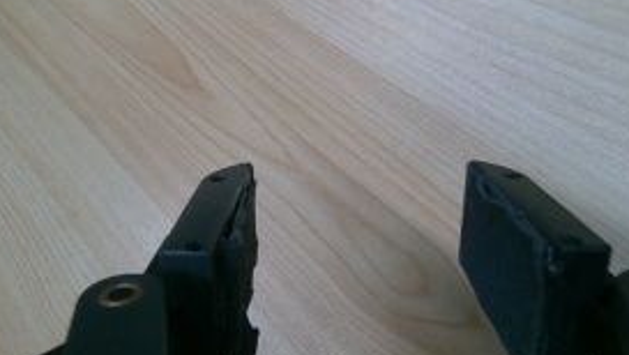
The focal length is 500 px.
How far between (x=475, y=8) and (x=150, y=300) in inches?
4.94

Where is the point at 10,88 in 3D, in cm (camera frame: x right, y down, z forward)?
(-13.2, -3.9, 21.6)

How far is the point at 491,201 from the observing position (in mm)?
85

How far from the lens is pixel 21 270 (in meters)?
0.18

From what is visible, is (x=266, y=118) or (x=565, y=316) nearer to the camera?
(x=565, y=316)

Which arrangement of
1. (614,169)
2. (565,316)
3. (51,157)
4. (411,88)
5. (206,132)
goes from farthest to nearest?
(51,157)
(206,132)
(411,88)
(614,169)
(565,316)

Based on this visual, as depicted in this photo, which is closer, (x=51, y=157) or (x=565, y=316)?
(x=565, y=316)

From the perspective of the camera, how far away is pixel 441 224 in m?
0.13

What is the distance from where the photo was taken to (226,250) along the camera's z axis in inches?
2.97

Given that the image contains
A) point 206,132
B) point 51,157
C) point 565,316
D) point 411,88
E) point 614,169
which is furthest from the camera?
point 51,157

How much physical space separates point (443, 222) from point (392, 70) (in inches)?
1.94

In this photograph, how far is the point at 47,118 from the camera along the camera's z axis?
0.20 meters

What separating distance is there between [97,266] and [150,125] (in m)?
0.05

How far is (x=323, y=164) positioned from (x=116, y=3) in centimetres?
12.6

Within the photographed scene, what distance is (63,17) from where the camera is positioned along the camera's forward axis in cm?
21.9

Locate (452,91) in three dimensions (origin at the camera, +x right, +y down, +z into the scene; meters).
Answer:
(0.039, -0.024, 0.141)

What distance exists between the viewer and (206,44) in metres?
0.18

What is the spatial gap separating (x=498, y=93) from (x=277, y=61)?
72mm

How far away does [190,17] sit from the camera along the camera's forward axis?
18.9 cm

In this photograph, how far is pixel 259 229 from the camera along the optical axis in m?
0.15

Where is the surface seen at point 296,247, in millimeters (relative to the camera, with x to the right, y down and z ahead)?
(-5, 20, 142)

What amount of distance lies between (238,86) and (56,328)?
9.9cm

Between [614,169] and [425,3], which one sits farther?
[425,3]
